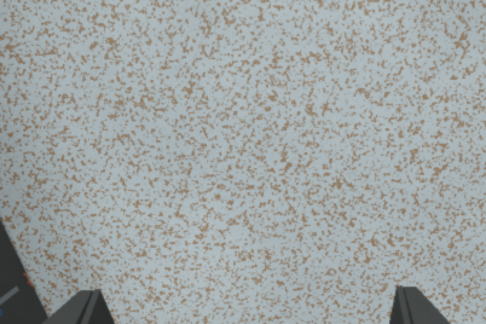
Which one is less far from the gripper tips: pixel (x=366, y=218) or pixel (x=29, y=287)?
Pixel (x=366, y=218).
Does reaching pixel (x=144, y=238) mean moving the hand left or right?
Left.
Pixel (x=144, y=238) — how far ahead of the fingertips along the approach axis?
Roughly 0.038 meters.
